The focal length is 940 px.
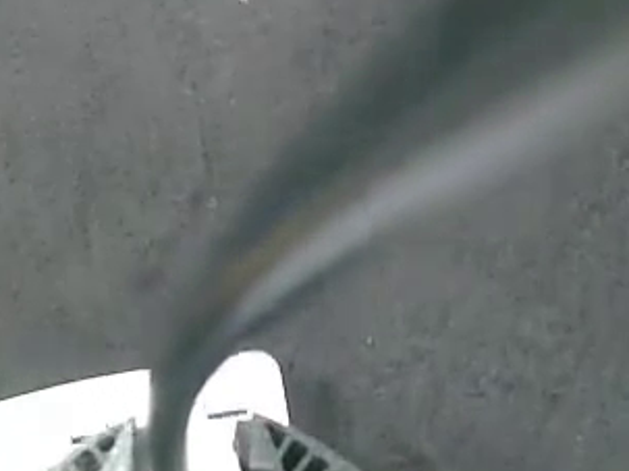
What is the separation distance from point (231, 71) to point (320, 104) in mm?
18

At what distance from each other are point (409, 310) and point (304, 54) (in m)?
0.05

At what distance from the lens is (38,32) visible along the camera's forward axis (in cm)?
18.5

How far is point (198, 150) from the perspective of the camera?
17.7 cm

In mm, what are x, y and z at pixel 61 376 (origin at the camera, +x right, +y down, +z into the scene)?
(-45, 25, 163)

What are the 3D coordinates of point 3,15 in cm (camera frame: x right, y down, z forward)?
(-6.1, -4.3, 18.6)

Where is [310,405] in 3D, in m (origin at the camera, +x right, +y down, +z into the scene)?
(-0.001, 0.030, 0.162)

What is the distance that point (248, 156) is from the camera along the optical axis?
0.18 m

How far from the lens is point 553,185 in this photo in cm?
17.6

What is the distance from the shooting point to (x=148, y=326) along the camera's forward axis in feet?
0.54

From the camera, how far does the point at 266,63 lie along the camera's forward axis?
7.21 inches

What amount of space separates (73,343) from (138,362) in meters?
0.01

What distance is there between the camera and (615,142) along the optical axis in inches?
7.04

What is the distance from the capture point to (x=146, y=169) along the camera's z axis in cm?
17.6

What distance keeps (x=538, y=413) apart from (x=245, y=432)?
0.197 ft

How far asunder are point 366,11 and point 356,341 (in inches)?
2.56

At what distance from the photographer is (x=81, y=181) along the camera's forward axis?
0.17 meters

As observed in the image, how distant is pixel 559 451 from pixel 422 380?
26 millimetres
